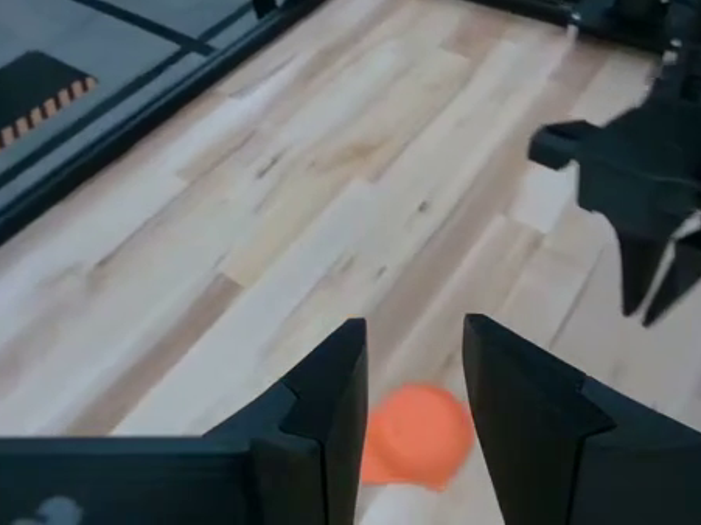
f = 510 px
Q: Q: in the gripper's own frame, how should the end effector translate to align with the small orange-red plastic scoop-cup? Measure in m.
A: 0.022 m to the right, 0.159 m down
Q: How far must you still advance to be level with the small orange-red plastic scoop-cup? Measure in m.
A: approximately 0.161 m
